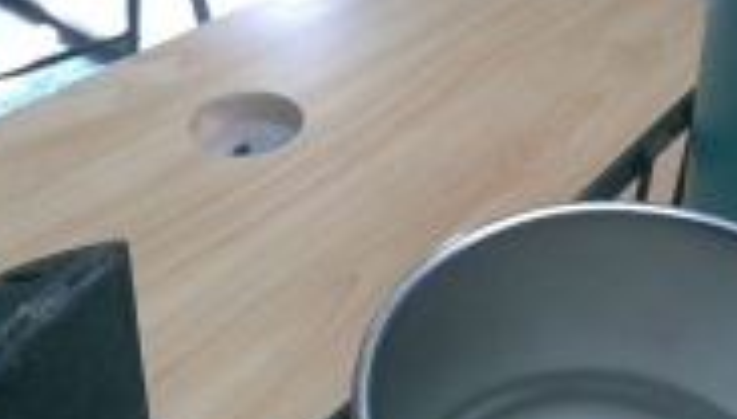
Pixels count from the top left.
**Question:** Which of the point at (529, 312) and the point at (167, 223) is at the front, depth-wise?
**Answer:** It looks like the point at (529, 312) is nearer.

**Question:** Along the viewing direction, how far away is the point at (537, 320)?
**Answer:** Looks like 15.0 centimeters.

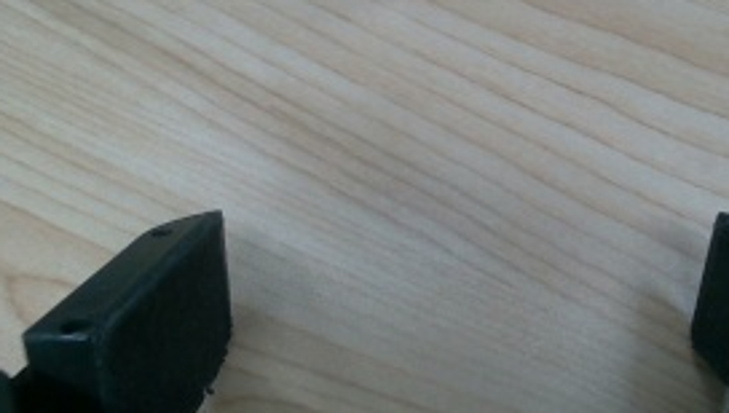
**Question:** Which of the point at (502, 103) and the point at (199, 376) is at the front, depth-wise?
**Answer:** It looks like the point at (199, 376) is nearer.

**Question:** Along the viewing direction, how far away is the point at (36, 49)?
**Answer:** Looks like 13.8 centimeters.

